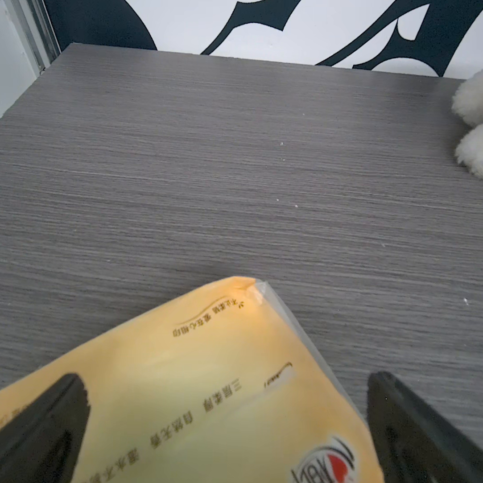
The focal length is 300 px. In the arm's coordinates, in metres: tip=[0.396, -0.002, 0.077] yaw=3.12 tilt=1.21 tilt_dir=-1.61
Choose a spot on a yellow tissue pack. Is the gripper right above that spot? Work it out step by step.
Yellow tissue pack: pixel (223, 411)
Spot straight below the gripper: (219, 405)
Gap right in the image ≈ 0.001 m
Gap up in the image ≈ -0.002 m
Image right, in the arm's axes = (cos(yaw), sin(yaw)) = (cos(3.12), sin(3.12)) = (-1.000, 0.022)
Image up, in the arm's axes = (-sin(yaw), cos(yaw)) = (-0.022, -1.000)
Move = gap right · image right + gap up · image up = 0.001 · (-1.000, 0.022) + (-0.002) · (-0.022, -1.000) = (-0.001, 0.002) m
New position = tip + move = (0.396, -0.002) + (-0.001, 0.002) = (0.395, 0.000) m
Length of the move = √((-0.001)² + 0.002²) = 0.002 m
Lined up (within 0.02 m)? 0.002 < 0.02, so yes
